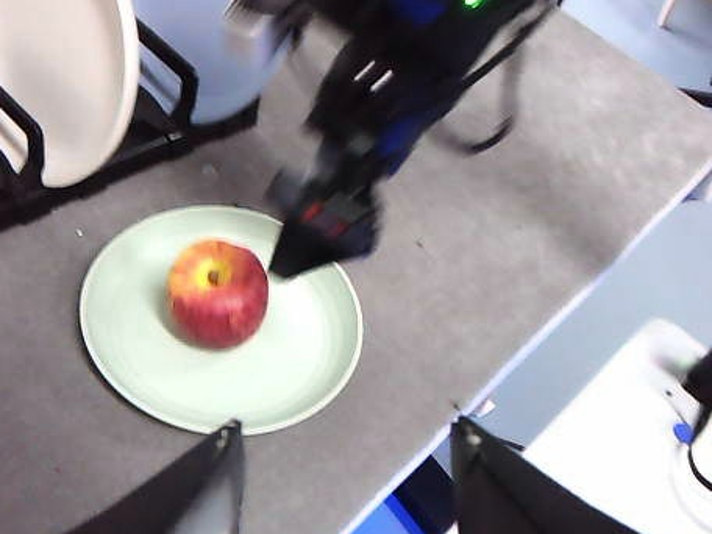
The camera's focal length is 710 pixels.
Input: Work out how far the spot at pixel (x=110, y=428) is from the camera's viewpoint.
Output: About 18.0 inches.
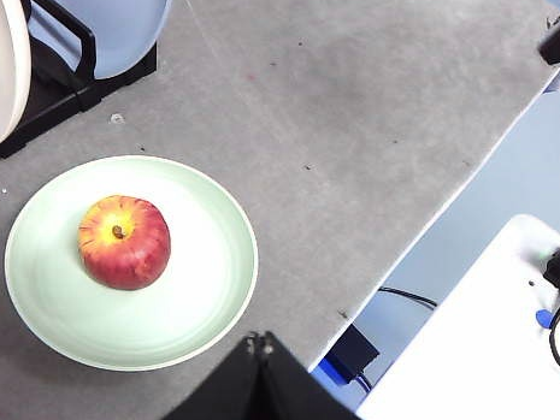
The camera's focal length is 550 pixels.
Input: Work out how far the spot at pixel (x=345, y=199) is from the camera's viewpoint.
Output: About 21.6 inches.
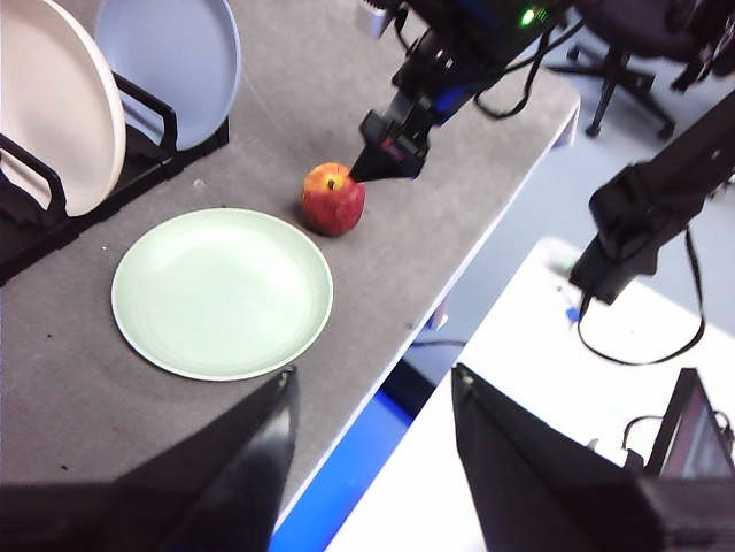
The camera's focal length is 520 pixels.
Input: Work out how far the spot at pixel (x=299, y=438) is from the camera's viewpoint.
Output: About 17.5 inches.
